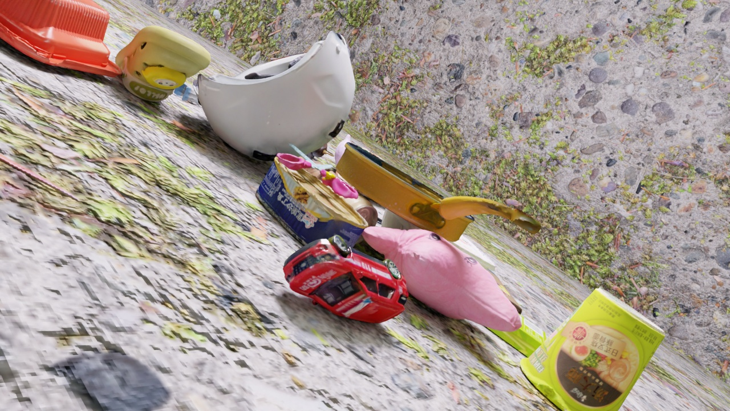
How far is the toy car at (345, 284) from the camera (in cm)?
41.6
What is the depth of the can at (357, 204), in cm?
65.1
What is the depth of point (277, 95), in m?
0.680
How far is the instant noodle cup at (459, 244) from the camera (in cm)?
80.0
